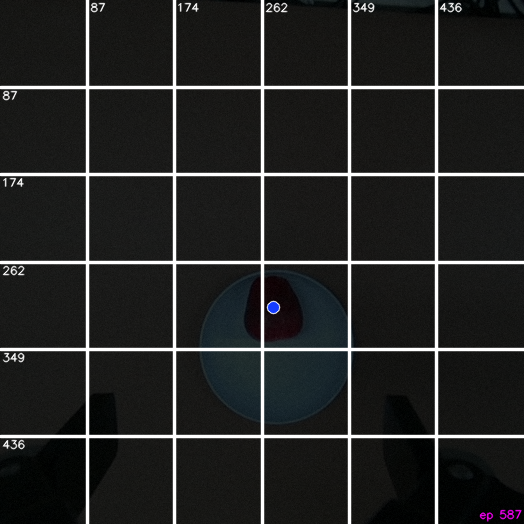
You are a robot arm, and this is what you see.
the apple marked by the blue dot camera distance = 51.4 centimetres
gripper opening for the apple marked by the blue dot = 6.4 centimetres
